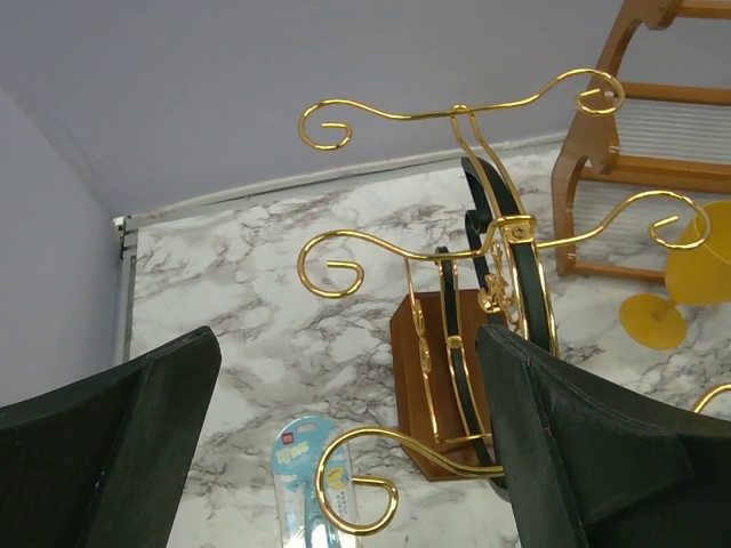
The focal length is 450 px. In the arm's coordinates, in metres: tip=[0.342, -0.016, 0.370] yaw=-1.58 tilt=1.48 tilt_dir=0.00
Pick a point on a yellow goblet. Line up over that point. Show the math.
Yellow goblet: at (697, 273)
Spot straight below the gripper: (372, 501)
Offset right in the picture ≈ 0.309 m
Offset up in the picture ≈ 0.169 m
Picture right, in the arm's axes = (cos(yaw), sin(yaw)) = (cos(-1.58), sin(-1.58)) = (-0.009, -1.000)
Picture up, in the arm's axes = (-sin(yaw), cos(yaw)) = (1.000, -0.009)
Move = offset right × picture right + offset up × picture up = 0.309 × (-0.009, -1.000) + 0.169 × (1.000, -0.009) = (0.166, -0.311) m
New position = tip + move = (0.342, -0.016) + (0.166, -0.311) = (0.508, -0.327) m
Distance to move = √(0.166² + (-0.311)²) = 0.353 m
Already lined up (within 0.02 m)? 0.353 ≥ 0.02, so no
